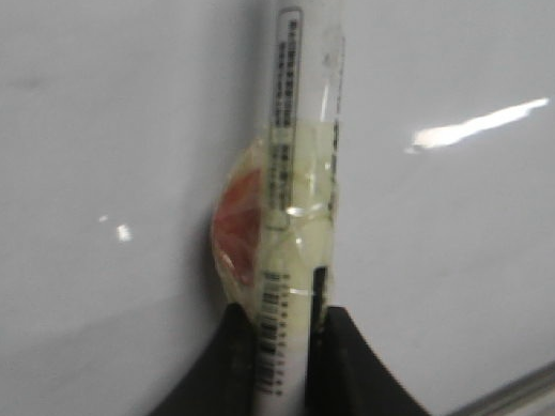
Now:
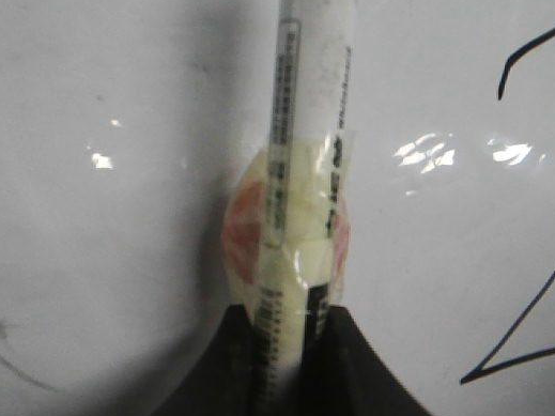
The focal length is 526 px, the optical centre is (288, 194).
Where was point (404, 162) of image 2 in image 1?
hidden
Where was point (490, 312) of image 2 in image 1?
[449, 268]
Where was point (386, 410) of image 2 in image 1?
on the gripper
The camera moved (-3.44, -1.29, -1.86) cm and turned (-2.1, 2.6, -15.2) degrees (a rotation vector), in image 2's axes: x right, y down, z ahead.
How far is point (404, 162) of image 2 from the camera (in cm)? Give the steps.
Match in image 1: hidden, so can't triangulate
Estimated depth: about 15.7 cm
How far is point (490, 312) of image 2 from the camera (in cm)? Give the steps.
Match in image 1: (449, 268)
Lens distortion: small
With the camera's turn undone = (449, 268) rotated by (2.1, -2.6, 15.2) degrees = (401, 284)
Parallax in x = 401 - 490 = -89 px
Pixels from centre = 401 - 288 = 113 px
Depth = (focal length * move right - pixels from centre * move ahead) / parallax = (526 * (-3.44) - 113 * (-1.86)) / (-89) = (-1809.44 - (-210.18)) / (-89) = -1599.26 / (-89) = 18.0 cm
